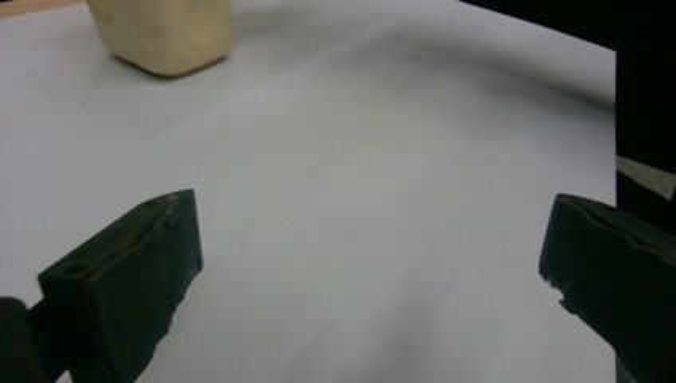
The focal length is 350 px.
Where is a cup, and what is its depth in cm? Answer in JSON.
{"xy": [163, 32], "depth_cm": 23.8}
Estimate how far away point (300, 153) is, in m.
0.23
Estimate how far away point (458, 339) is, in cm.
15.1
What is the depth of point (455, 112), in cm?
29.4
